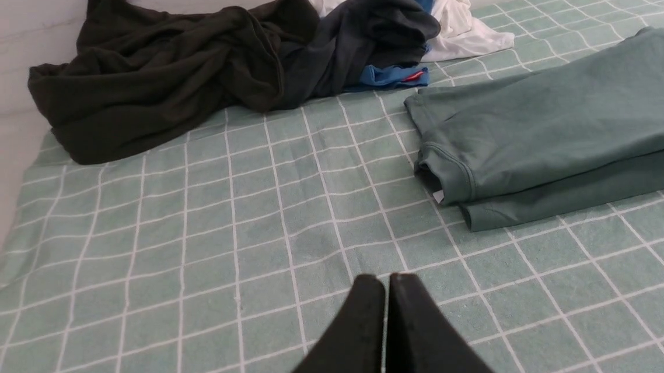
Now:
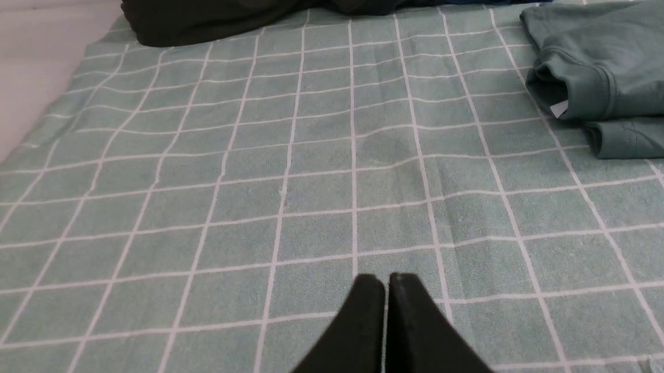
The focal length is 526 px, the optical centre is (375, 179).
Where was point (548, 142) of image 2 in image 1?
[435, 221]
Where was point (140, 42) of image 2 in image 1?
[76, 161]
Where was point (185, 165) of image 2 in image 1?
[149, 285]
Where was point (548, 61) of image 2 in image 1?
[426, 158]
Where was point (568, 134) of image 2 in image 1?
[449, 212]
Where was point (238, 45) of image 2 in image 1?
[169, 155]
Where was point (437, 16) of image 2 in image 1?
[338, 107]
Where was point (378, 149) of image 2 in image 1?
[308, 246]
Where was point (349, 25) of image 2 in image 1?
[265, 124]
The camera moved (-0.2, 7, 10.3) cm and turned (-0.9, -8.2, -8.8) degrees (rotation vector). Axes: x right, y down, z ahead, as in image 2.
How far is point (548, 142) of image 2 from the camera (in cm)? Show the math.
Match in image 1: (435, 221)
Lens distortion: small
Corrected for the turn = (435, 221) rotated by (0.9, 8.2, 8.8) degrees = (506, 228)
Parallax in y = 228 − 142 = 86 px
Pixels from centre = 228 − 179 = 49 px
Depth = (focal length × move down − pixels from centre × move ahead) ÷ parallax = (526 × 7 − 49 × 10.3) ÷ 86 = (3682 − 504.7) ÷ 86 = 3177.3 ÷ 86 = 36.9 cm
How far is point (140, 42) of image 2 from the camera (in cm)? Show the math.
Match in image 1: (76, 161)
Lens distortion: small
Corrected for the turn = (76, 161) rotated by (0.9, 8.2, 8.8) degrees = (174, 117)
Parallax in y = 117 − 42 = 75 px
Pixels from centre = 117 − 179 = -62 px
Depth = (focal length × move down − pixels from centre × move ahead) ÷ parallax = (526 × 7 − (-62) × 10.3) ÷ 75 = (3682 − (-638.6)) ÷ 75 = 4320.6 ÷ 75 = 57.6 cm
